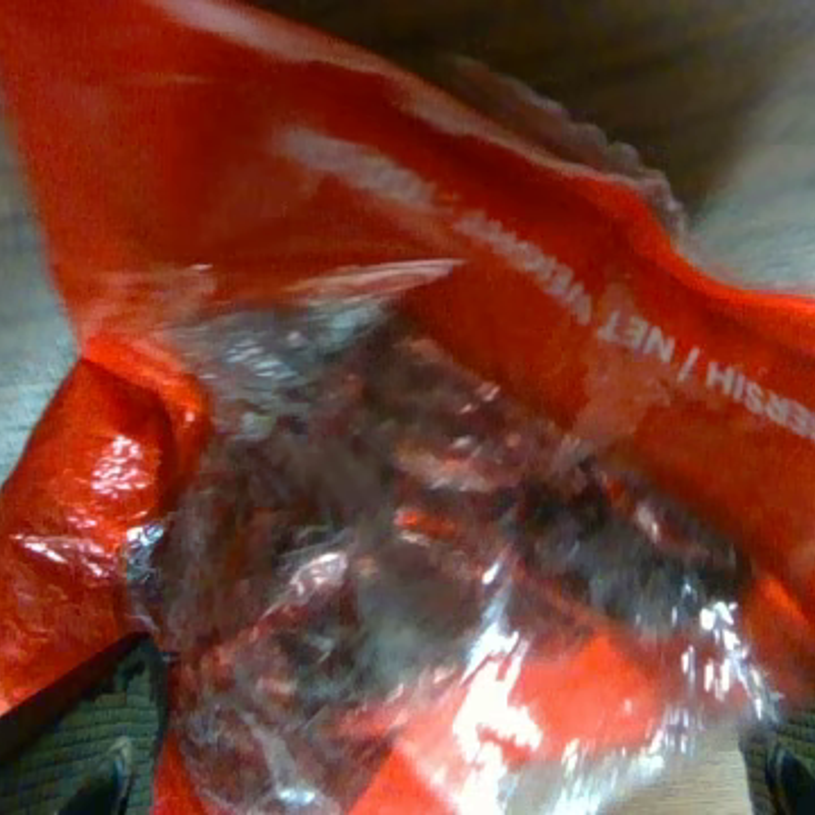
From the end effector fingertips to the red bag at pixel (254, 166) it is 6.5 cm.
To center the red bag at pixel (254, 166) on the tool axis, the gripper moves 2.1 cm to the left and 6.1 cm up.
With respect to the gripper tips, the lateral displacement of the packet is 0.7 cm to the right.
